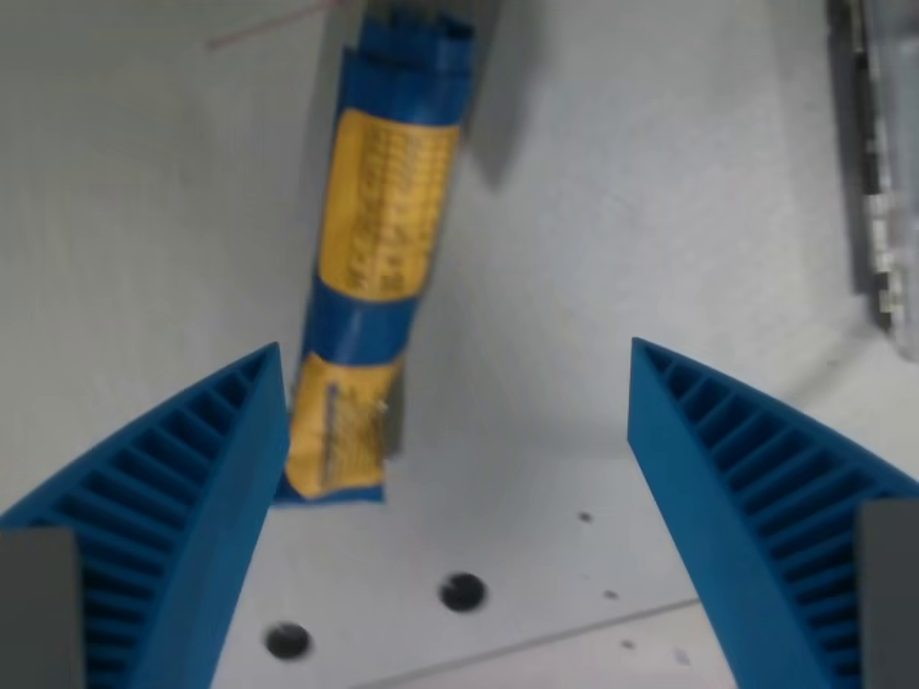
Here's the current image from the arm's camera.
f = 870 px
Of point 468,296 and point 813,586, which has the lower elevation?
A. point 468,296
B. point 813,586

A

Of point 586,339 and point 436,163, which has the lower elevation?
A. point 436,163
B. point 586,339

B

